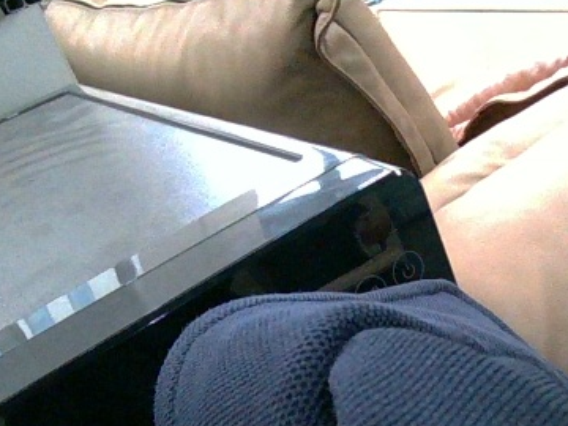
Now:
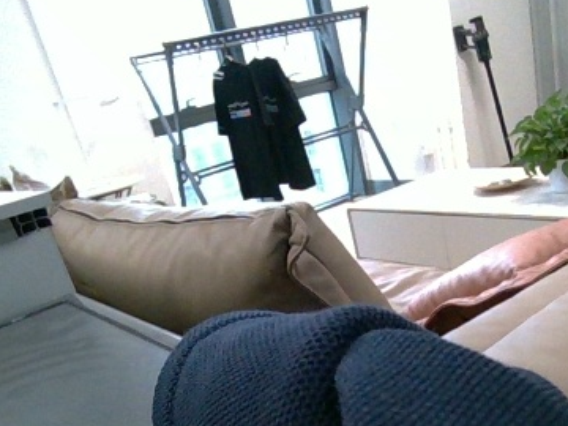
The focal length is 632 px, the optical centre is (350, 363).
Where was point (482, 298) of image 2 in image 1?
[532, 92]
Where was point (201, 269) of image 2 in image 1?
[216, 53]
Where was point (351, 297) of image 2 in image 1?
[387, 82]
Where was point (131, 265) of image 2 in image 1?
[138, 57]
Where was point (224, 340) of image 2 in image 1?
on the gripper
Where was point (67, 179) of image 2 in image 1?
out of view
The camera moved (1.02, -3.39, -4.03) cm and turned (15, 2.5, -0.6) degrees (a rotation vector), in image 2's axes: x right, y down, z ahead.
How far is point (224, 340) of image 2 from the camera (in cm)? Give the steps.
In image 1: it moves with the camera, so can't triangulate
Depth ≈ 8.7 cm
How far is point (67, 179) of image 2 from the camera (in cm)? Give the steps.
In image 1: out of view, so can't triangulate
Depth ≈ 120.4 cm
